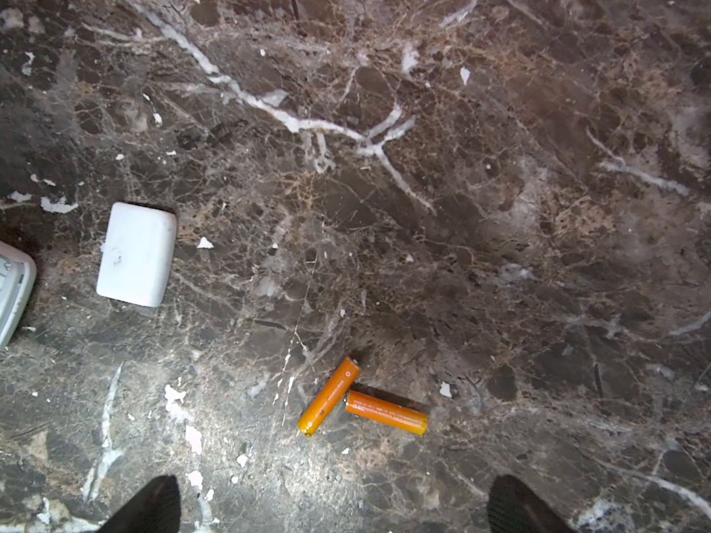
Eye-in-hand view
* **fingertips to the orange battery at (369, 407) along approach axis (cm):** 7.7
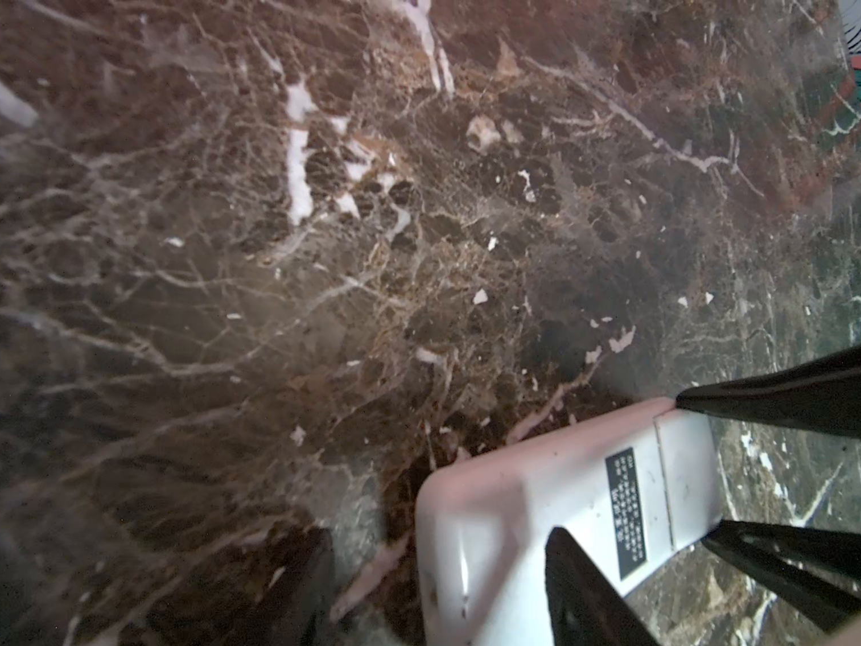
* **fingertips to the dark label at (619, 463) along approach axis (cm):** 3.6
